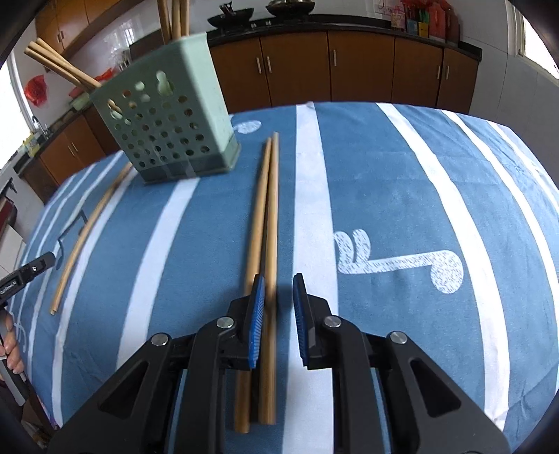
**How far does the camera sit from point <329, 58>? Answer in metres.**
around 0.931 metres

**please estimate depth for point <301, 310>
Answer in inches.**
around 3.5 inches

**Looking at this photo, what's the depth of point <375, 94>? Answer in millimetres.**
around 1085 millimetres

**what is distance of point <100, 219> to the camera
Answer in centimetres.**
around 21.6 centimetres

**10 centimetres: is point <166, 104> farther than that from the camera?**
yep

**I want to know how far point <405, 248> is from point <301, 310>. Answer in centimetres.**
around 9.3 centimetres

